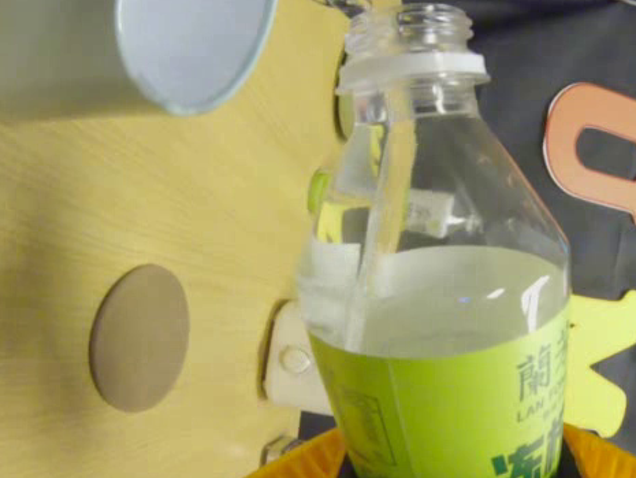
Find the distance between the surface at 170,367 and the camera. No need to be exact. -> 0.29 m
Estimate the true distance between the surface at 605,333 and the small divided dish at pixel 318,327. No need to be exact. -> not in the image
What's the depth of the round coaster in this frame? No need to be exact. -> 0.25 m
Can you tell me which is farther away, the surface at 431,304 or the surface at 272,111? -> the surface at 272,111
